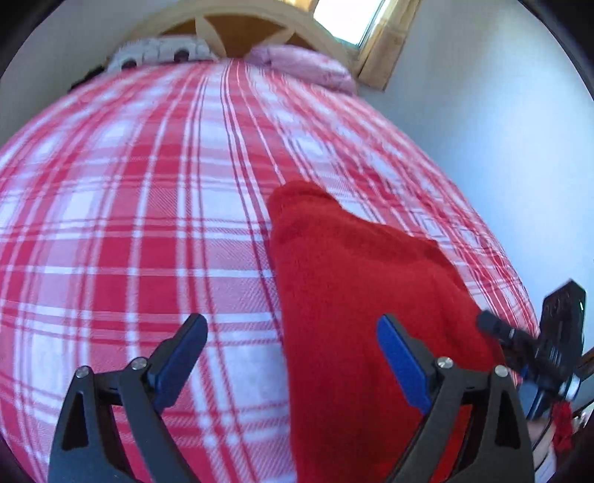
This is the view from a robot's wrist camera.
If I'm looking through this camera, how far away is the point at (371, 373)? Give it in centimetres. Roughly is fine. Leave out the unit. 12
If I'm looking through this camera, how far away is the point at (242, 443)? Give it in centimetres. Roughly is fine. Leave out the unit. 10
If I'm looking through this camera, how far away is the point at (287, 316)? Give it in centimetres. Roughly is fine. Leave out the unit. 14
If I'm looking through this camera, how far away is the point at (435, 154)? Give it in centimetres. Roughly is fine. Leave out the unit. 127
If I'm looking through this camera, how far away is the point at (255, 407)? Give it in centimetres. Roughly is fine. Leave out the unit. 11
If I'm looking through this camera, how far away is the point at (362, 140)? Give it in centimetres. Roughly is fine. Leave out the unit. 46
